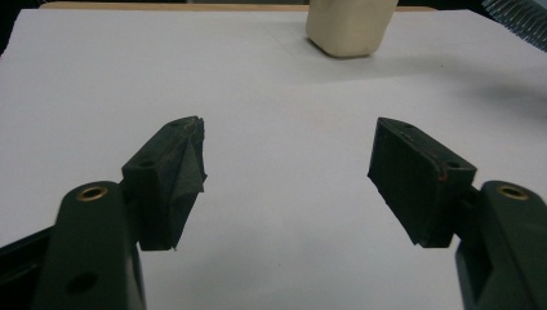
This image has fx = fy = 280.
**The spot at pixel <391, 111> farther than the spot at pixel <400, 195> by?
(A) 10.5cm
(B) 18.0cm**
(B)

**Tell me the distance from the camera to the spot at pixel <10, 162>.
(A) 26.0cm
(B) 17.1cm**
(B)

**Tell me the distance from the camera to the spot at pixel <99, 31>.
(A) 31.9cm
(B) 7.6cm
(C) 65.4cm
(D) 15.6cm**
(A)

**Give me the range from the camera to the spot at pixel <364, 243>.
(A) 26.5cm
(B) 16.3cm
(C) 69.7cm
(D) 43.0cm**
(B)

**How much deeper does the spot at pixel <53, 43> sit in the image than the spot at pixel <226, 222>?
(A) 12.5cm
(B) 8.3cm
(C) 5.5cm**
(A)

**What is the distance between the spot at pixel <99, 31> and the spot at pixel <364, 243>, measured point to point?
(A) 35.4cm
(B) 7.6cm
(C) 76.7cm
(D) 16.4cm**
(A)

